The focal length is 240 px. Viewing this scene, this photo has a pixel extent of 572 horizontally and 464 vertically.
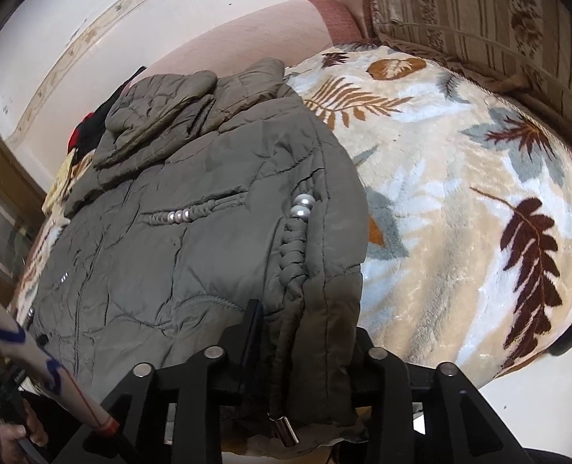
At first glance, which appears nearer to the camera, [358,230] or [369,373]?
[369,373]

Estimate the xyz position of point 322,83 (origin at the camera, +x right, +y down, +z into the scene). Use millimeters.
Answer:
(55, -231, 320)

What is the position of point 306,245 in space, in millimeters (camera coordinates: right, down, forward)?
(9, 6, 105)

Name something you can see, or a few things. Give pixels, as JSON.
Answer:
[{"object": "striped brown cushion", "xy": [493, 24]}]

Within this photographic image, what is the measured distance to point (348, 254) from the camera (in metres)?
0.095

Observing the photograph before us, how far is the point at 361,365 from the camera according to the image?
0.231ft

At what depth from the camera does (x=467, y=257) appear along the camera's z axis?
0.353 feet

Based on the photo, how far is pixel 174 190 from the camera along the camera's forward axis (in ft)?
0.708

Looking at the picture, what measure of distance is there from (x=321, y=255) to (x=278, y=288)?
23mm

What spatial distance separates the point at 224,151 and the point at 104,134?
1.312ft

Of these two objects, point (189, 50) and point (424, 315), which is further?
point (189, 50)

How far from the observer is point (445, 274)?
109 mm

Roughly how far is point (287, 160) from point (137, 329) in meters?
0.157

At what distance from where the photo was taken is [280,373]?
0.257 ft

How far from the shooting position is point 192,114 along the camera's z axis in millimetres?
291

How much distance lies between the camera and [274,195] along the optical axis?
0.145 m

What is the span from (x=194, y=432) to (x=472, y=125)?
0.975 feet

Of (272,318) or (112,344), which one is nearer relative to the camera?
(272,318)
